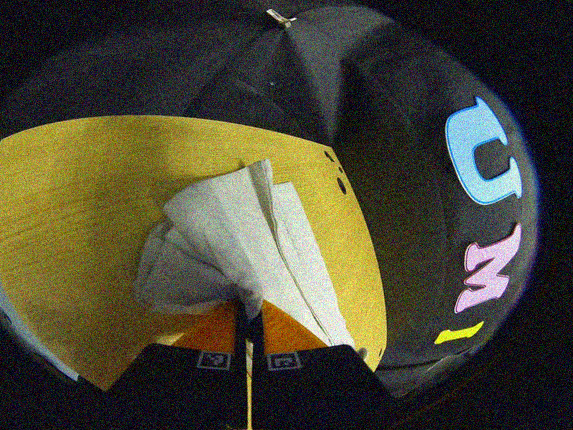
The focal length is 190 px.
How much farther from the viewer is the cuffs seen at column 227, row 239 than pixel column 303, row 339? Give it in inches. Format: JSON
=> {"estimate_in": 2.0}
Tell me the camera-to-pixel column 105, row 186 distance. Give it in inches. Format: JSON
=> {"estimate_in": 3.2}
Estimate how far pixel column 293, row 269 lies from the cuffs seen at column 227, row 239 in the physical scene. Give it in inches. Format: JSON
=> {"estimate_in": 3.5}
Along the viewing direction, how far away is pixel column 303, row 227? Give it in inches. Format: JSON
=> {"estimate_in": 9.3}
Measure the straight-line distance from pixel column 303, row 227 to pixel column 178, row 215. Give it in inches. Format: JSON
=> {"estimate_in": 6.2}
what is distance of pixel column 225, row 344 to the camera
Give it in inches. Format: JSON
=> {"estimate_in": 2.6}
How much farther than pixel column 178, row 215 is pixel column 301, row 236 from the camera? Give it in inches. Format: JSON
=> {"estimate_in": 4.6}
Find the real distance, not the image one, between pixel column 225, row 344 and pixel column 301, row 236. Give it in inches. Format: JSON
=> {"estimate_in": 6.6}
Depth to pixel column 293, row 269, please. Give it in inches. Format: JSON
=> {"estimate_in": 7.4}
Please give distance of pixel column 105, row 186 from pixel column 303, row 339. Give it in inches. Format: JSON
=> {"estimate_in": 6.3}
